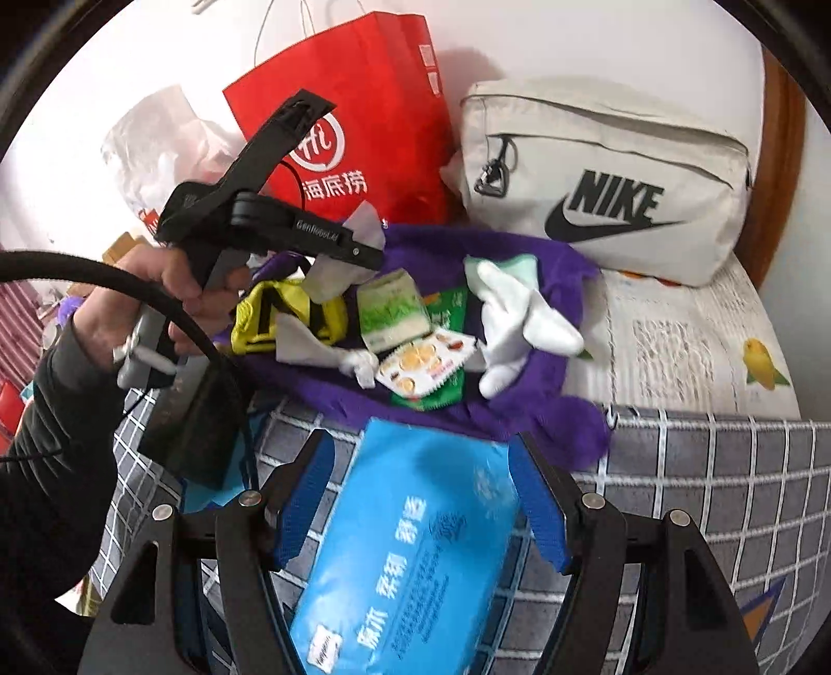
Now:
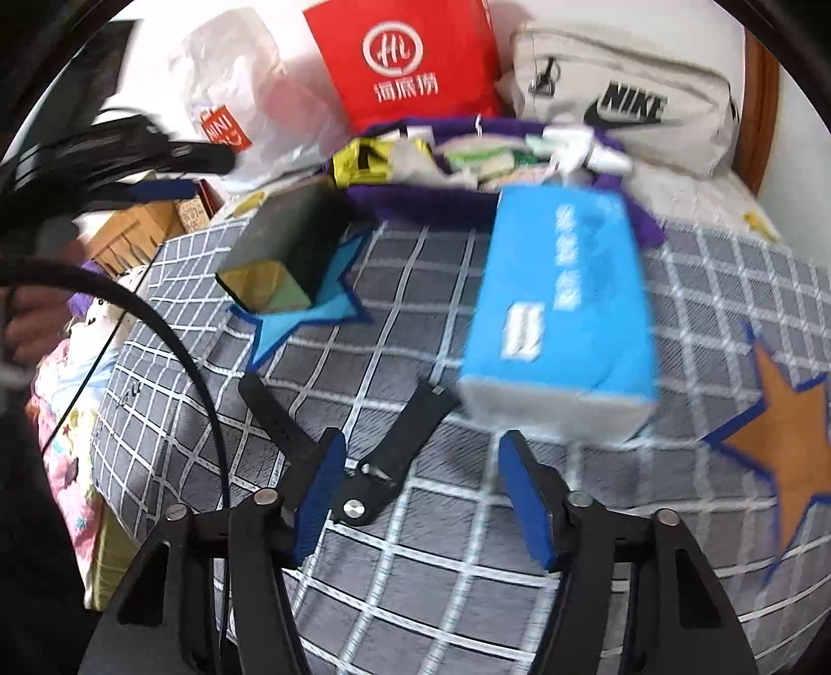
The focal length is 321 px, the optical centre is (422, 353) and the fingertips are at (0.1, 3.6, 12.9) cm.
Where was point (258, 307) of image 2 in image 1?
[180, 472]
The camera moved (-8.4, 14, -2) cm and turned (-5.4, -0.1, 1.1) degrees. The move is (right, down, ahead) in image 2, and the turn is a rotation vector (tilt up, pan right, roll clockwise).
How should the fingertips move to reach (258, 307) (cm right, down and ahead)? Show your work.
Match in image 1: (180, 472)
Lens distortion: too large to triangulate
Estimated depth ≈ 25.5 cm
Right of the camera ≈ -14.5 cm
Down from the camera ≈ -4.1 cm
Offset = (right, down, depth) − fingertips = (-14.5, -4.1, 25.5) − (0.1, 3.6, 12.9) = (-14.6, -7.7, 12.6) cm
If I closed now, would that point be between the fingertips? no
